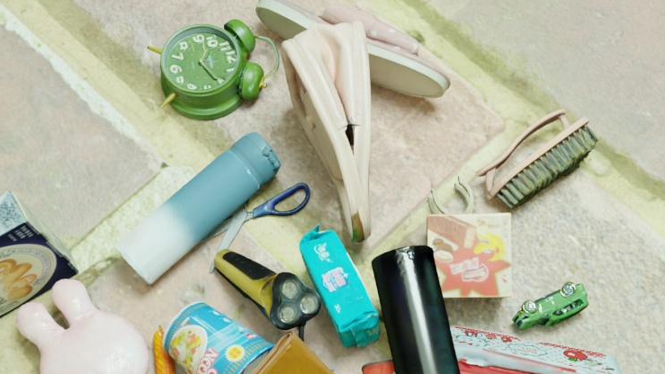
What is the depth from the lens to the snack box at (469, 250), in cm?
93.6
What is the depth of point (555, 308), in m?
0.932
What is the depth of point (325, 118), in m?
0.904
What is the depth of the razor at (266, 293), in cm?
92.8
